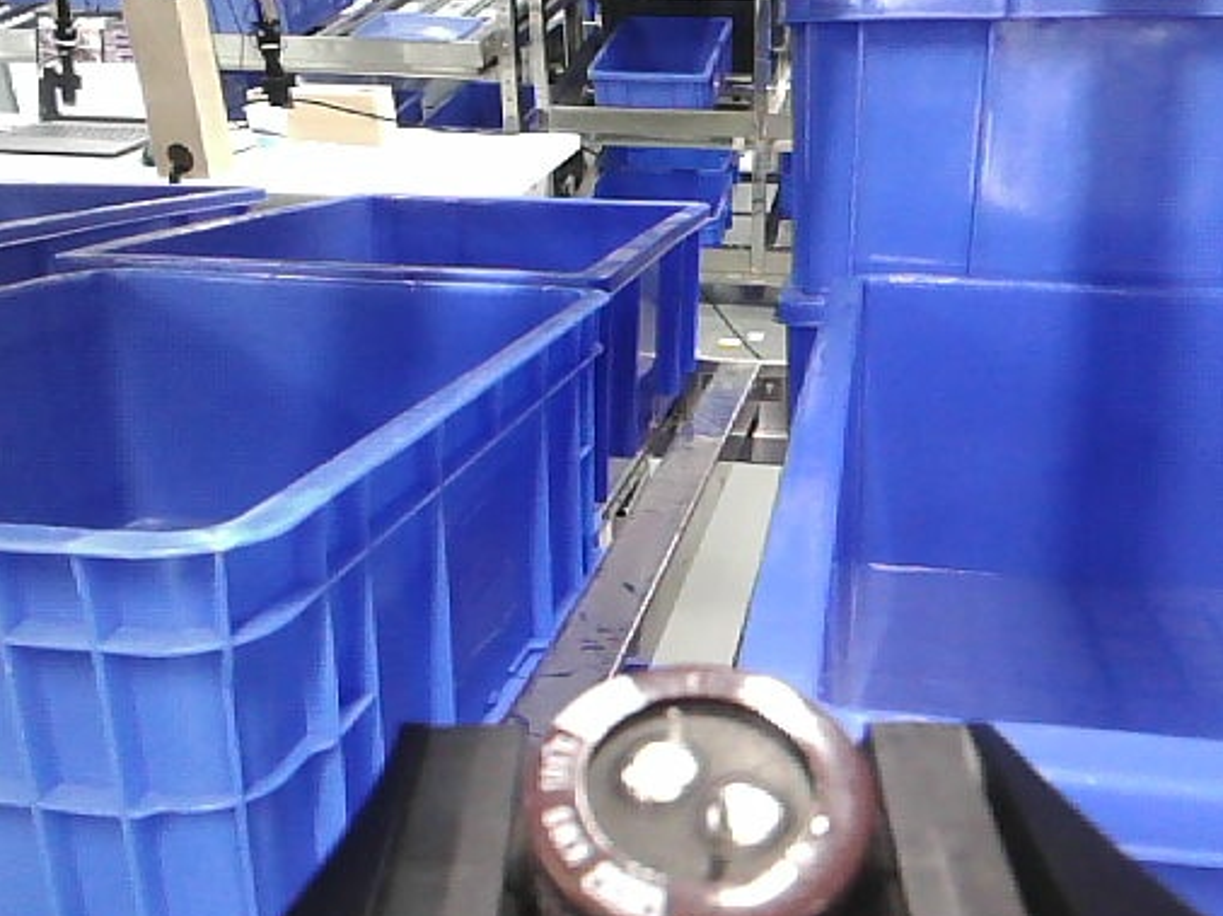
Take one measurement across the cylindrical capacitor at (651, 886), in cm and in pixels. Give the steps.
Physical size ≈ 2.4 cm
Opposite edges: (537, 886), (851, 886)
Size in the image = 851 - 537 = 314 px
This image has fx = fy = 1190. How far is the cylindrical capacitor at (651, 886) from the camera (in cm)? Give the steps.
Depth = focal length * physical size / size in the image = 1190 * 2.4 / 314 = 9.1 cm
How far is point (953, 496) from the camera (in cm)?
66.7
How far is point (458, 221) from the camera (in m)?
1.058
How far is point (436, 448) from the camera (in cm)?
42.3
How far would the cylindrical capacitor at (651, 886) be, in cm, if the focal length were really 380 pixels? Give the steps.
Depth = focal length * physical size / size in the image = 380 * 2.4 / 314 = 2.9 cm
